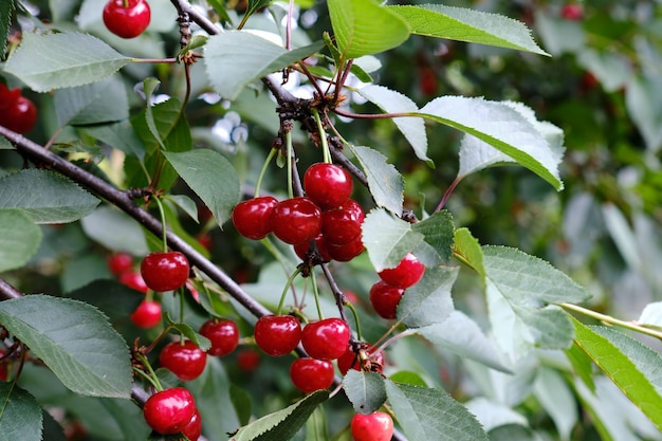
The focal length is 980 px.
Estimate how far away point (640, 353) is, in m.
0.41
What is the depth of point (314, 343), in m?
0.40
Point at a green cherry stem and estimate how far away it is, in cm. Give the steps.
Position in the image: (322, 136)
Edges: (314, 108), (329, 163)
Size in the image = √((329 - 314)² + (163 - 108)²) = 57 px
True size ≈ 2.2 cm
Distance from the camera = focal length × true size / size in the image = 980 × 2.2 / 57 = 37.8 cm
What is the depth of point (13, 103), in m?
0.52
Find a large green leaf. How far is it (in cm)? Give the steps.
Position in the image: (467, 25)
Edges: (389, 8), (546, 53)
Size in the image = √((546 - 389)² + (53 - 8)²) = 163 px
True size ≈ 6.1 cm
Distance from the camera = focal length × true size / size in the image = 980 × 6.1 / 163 = 36.7 cm
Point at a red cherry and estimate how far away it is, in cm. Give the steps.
Position in the image: (169, 410)
Edges: (146, 421), (194, 399)
Size in the image = √((194 - 146)² + (421 - 399)²) = 53 px
True size ≈ 2.1 cm
Distance from the camera = focal length × true size / size in the image = 980 × 2.1 / 53 = 38.8 cm
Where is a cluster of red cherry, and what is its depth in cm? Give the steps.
Position in the image: (309, 216)
Edges: (232, 219), (364, 215)
Size in the image = √((364 - 232)² + (219 - 215)²) = 132 px
True size ≈ 5.2 cm
Distance from the camera = focal length × true size / size in the image = 980 × 5.2 / 132 = 38.6 cm
